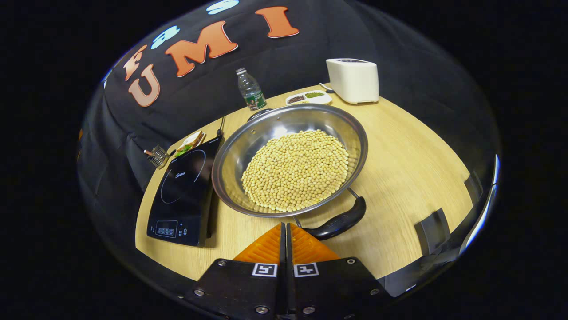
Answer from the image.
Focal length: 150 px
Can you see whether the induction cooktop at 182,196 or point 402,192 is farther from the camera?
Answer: induction cooktop at 182,196
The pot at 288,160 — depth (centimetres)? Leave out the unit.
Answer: 25.2
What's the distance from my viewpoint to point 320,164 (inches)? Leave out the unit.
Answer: 8.8
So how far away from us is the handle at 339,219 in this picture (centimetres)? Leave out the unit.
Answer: 12.8
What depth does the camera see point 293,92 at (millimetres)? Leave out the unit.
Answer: 590
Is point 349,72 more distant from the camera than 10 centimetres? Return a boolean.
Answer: True
